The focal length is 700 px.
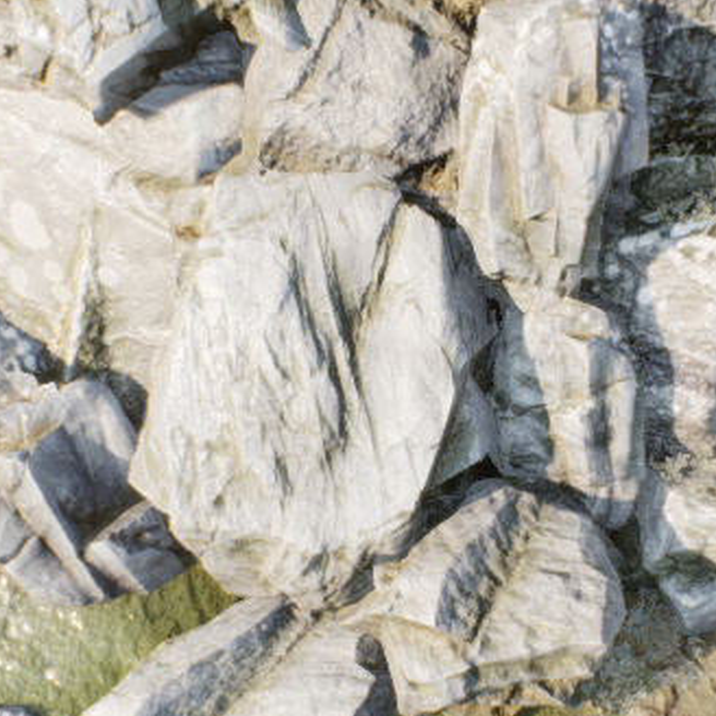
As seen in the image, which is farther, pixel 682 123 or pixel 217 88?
pixel 217 88

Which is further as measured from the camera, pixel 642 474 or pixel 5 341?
pixel 5 341

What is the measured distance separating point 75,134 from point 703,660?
516 inches

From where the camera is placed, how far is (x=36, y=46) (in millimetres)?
11124

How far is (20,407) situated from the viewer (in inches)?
466

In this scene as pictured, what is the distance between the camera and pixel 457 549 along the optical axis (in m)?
9.77

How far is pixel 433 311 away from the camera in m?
10.3

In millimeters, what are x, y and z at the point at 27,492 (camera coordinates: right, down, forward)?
(-5314, 2220, 11644)

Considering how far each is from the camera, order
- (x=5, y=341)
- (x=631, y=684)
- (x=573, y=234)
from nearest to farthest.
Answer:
(x=573, y=234) < (x=631, y=684) < (x=5, y=341)

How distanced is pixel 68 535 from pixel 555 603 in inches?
308

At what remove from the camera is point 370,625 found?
10.8 metres

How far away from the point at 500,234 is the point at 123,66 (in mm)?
6075

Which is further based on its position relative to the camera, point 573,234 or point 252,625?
point 252,625

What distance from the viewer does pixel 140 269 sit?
39.1 feet

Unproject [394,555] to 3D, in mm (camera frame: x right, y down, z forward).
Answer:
(574, 3019, 10405)

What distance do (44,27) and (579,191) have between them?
8142 millimetres

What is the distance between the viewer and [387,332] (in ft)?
34.6

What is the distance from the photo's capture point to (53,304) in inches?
478

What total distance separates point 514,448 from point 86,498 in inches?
283

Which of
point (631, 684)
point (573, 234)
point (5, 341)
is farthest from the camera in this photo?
point (5, 341)

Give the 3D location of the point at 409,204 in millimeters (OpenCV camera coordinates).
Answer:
(849, -2387, 11138)

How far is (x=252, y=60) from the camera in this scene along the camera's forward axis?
1118 cm

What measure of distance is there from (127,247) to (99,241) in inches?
18.5
